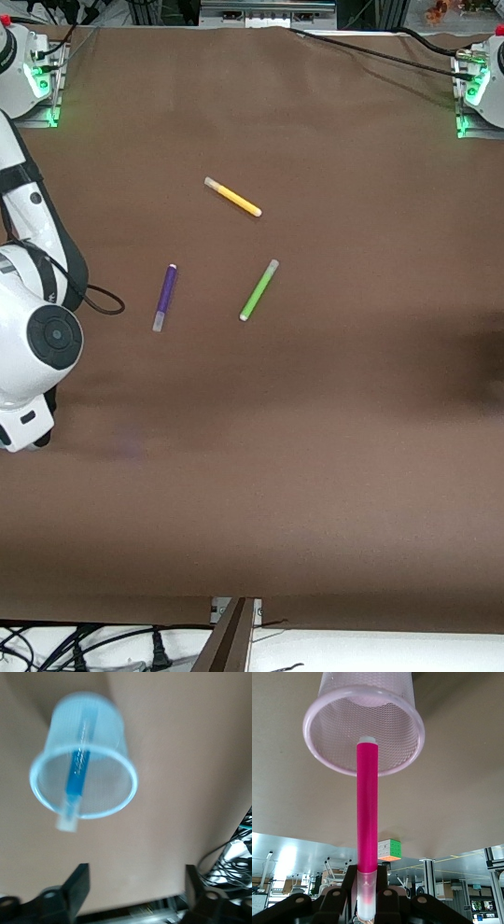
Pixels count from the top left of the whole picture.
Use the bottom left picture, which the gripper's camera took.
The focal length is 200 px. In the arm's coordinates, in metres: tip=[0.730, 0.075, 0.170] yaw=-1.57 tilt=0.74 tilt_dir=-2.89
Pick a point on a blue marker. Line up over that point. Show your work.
Blue marker: pixel (78, 768)
Spot straight below the gripper: (124, 804)
Error right in the image ≈ -0.037 m
Error up in the image ≈ 0.042 m
Image right, in the arm's axes = (cos(yaw), sin(yaw)) = (cos(-1.57), sin(-1.57)) = (0.001, -1.000)
Image up, in the arm's axes = (-sin(yaw), cos(yaw)) = (1.000, 0.001)
Move = error right × image right + error up × image up = -0.037 × (0.001, -1.000) + 0.042 × (1.000, 0.001) = (0.042, 0.037) m
Target = tip + move = (0.730, 0.075) + (0.042, 0.037) = (0.772, 0.112) m
Length of the move = √(0.042² + 0.037²) = 0.056 m
Lined up already (within 0.02 m)? 0.056 ≥ 0.02, so no
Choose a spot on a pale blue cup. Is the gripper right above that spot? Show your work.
Pale blue cup: pixel (91, 714)
Spot straight below the gripper: (124, 804)
Error right in the image ≈ -0.016 m
Error up in the image ≈ 0.079 m
Image right, in the arm's axes = (cos(yaw), sin(yaw)) = (cos(-1.57), sin(-1.57)) = (0.001, -1.000)
Image up, in the arm's axes = (-sin(yaw), cos(yaw)) = (1.000, 0.001)
Move = error right × image right + error up × image up = -0.016 × (0.001, -1.000) + 0.079 × (1.000, 0.001) = (0.079, 0.016) m
Target = tip + move = (0.730, 0.075) + (0.079, 0.016) = (0.809, 0.091) m
Length of the move = √(0.079² + 0.016²) = 0.081 m
Lined up (within 0.02 m)? 0.081 ≥ 0.02, so no
